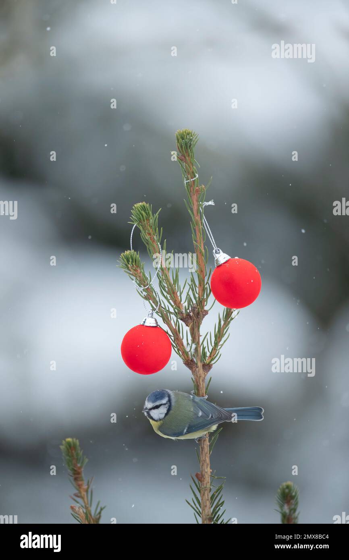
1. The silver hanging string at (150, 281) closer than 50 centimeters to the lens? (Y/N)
N.
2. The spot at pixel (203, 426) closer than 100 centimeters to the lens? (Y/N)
Y.
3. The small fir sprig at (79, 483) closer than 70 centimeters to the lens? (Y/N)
Y.
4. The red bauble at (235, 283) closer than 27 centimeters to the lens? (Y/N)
N.
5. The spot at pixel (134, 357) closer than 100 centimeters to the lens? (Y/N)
Y.
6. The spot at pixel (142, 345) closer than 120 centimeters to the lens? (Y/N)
Y.
